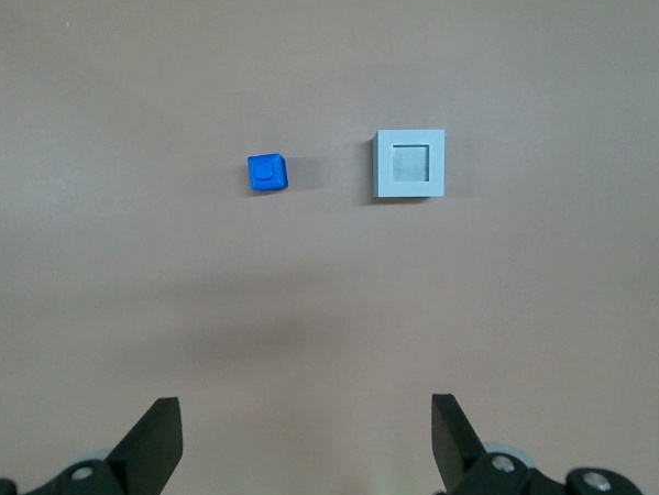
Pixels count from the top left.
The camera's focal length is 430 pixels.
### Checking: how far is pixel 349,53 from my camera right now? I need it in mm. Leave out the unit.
635

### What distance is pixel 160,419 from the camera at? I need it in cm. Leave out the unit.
12.3

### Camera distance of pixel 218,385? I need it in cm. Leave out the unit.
69.4

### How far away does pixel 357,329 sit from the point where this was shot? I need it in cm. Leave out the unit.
68.1

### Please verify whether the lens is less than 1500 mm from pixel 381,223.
yep

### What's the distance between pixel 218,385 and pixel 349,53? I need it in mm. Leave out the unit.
563

